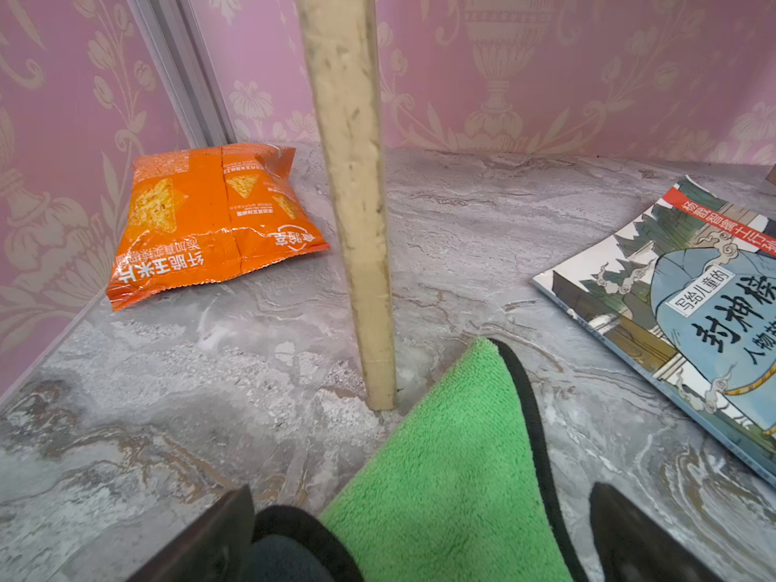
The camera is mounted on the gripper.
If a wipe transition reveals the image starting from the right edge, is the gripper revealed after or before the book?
after
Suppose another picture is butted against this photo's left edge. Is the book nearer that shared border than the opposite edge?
no
